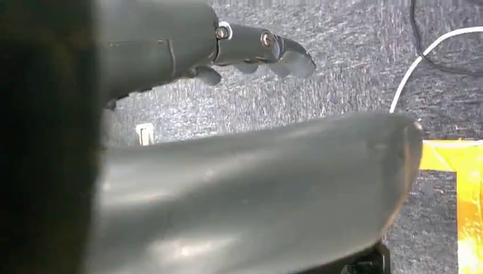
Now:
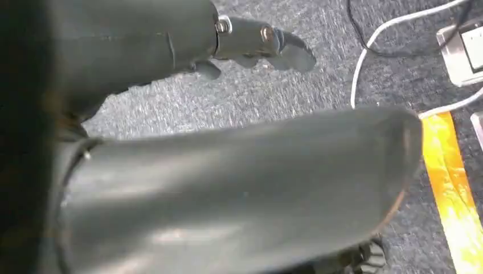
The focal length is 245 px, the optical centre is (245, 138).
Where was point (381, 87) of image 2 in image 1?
[428, 102]
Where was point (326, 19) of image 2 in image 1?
[382, 14]
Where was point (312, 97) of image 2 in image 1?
[347, 98]
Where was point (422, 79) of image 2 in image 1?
[479, 103]
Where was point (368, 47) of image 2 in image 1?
[425, 55]
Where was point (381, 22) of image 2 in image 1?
[447, 30]
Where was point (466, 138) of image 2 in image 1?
out of view
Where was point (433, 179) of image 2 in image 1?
[460, 212]
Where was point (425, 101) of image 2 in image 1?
[475, 128]
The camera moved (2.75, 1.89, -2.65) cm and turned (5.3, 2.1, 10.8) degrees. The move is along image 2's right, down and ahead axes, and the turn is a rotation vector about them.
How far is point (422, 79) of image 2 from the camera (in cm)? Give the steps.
Match in image 1: (479, 103)
Lens distortion: small
Corrected for the turn = (479, 103) rotated by (-5.3, -2.1, -10.8) degrees = (451, 86)
Parallax in x = 451 - 422 = 29 px
Pixels from centre = 451 - 245 = 206 px
Depth = (focal length · move right - pixels from centre · move ahead) / parallax = (245 · 2.75 - 206 · (-2.65)) / 29 = (673.75 - (-545.9)) / 29 = 1219.65 / 29 = 42.1 cm
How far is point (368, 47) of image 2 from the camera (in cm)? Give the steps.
Match in image 1: (425, 55)
Lens distortion: small
Corrected for the turn = (425, 55) rotated by (-5.3, -2.1, -10.8) degrees = (391, 52)
Parallax in x = 391 - 368 = 23 px
Pixels from centre = 391 - 245 = 146 px
Depth = (focal length · move right - pixels from centre · move ahead) / parallax = (245 · 2.75 - 146 · (-2.65)) / 23 = (673.75 - (-386.9)) / 23 = 1060.65 / 23 = 46.1 cm
